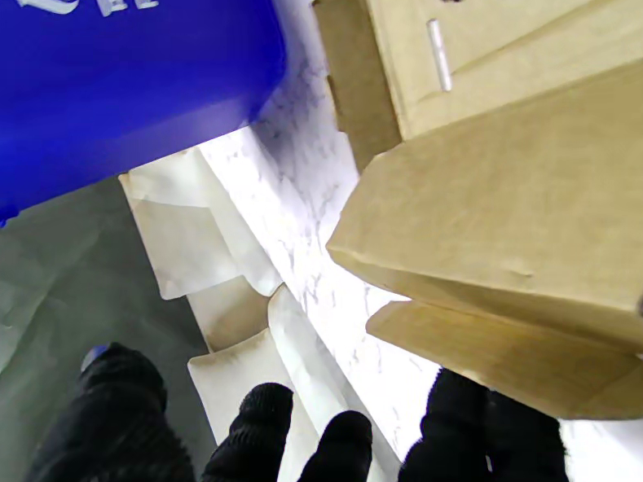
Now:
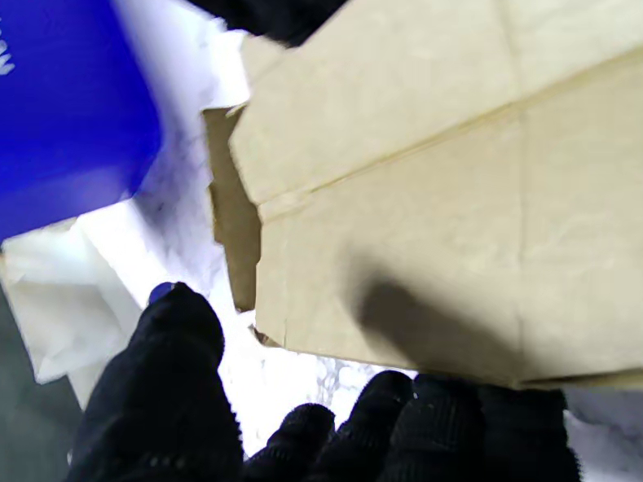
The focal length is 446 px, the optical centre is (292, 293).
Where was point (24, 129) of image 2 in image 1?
[166, 64]
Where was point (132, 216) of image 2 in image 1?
[248, 143]
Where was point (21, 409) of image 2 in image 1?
[148, 316]
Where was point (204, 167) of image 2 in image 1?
[323, 98]
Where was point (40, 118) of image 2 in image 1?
[178, 53]
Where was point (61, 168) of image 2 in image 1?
[195, 100]
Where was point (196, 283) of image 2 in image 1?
[307, 212]
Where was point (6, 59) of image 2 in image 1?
out of view
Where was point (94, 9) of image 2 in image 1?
out of view
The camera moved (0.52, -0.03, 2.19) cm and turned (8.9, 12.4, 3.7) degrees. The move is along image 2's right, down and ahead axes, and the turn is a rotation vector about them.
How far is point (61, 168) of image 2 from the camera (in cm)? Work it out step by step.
Match in image 1: (195, 100)
Lens distortion: small
Corrected for the turn = (195, 100) rotated by (-8.9, -12.4, -3.7) degrees = (85, 177)
Shift in x = 85 - 61 = 24 px
Pixels from centre = 85 - 292 = -207 px
Depth = (focal length * move right - pixels from centre * move ahead) / shift = (446 * 0.52 - (-207) * 2.19) / 24 = (231.92 - (-453.33)) / 24 = 685.25 / 24 = 28.6 cm
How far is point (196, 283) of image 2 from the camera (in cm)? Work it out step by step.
Match in image 1: (307, 212)
Lens distortion: small
Corrected for the turn = (307, 212) rotated by (-8.9, -12.4, -3.7) degrees = (207, 284)
Shift in x = 207 - 196 = 11 px
Pixels from centre = 207 - 292 = -85 px
Depth = (focal length * move right - pixels from centre * move ahead) / shift = (446 * 0.52 - (-85) * 2.19) / 11 = (231.92 - (-186.15)) / 11 = 418.07 / 11 = 38.0 cm
